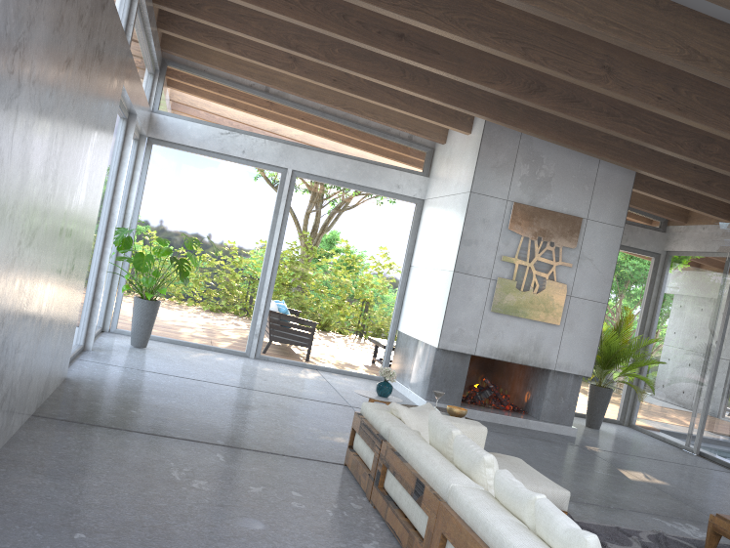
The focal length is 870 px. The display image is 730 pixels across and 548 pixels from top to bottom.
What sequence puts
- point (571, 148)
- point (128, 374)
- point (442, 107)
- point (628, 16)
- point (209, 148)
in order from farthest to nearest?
point (209, 148) → point (442, 107) → point (571, 148) → point (128, 374) → point (628, 16)

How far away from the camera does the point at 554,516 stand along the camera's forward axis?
3.52 meters

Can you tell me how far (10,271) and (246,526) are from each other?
181cm

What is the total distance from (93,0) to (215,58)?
19.8ft

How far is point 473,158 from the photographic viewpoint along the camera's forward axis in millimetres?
10523

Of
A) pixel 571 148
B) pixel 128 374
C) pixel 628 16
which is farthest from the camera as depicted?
pixel 571 148

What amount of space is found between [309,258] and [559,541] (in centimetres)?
903

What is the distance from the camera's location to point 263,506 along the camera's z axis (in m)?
5.04

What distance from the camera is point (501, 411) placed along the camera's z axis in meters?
10.9

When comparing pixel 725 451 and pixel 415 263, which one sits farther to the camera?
pixel 415 263

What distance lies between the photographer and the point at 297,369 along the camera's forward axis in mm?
11789

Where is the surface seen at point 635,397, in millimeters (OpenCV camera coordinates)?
(4138, 1880, 13159)

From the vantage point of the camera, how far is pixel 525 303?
1053cm

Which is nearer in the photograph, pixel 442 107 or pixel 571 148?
pixel 571 148

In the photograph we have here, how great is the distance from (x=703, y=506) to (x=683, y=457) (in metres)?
3.20

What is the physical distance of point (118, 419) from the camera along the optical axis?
21.5 ft

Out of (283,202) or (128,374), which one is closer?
(128,374)

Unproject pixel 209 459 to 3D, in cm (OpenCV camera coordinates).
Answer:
(-107, 127, 588)

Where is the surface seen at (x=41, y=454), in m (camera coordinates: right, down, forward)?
(-1.95, 1.09, 5.17)

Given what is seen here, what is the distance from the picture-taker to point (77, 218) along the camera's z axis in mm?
6526

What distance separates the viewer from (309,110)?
39.7ft

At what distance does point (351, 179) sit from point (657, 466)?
5.55 meters

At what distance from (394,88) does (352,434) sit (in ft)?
14.8
